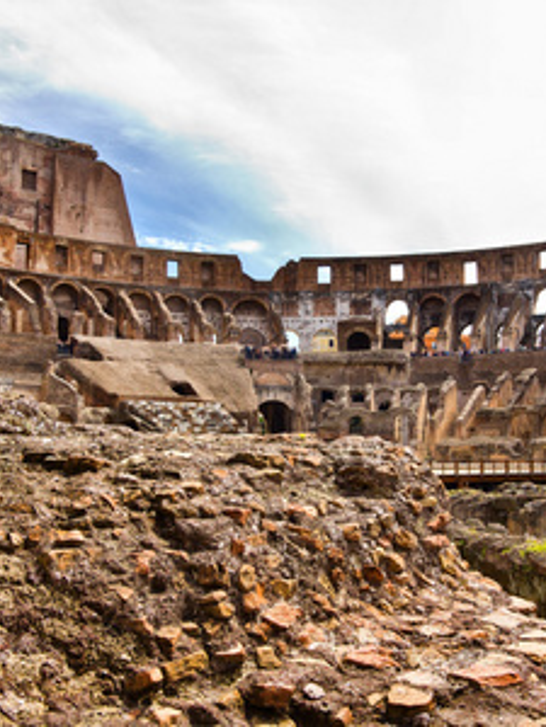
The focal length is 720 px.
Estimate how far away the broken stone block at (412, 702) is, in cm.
478.1
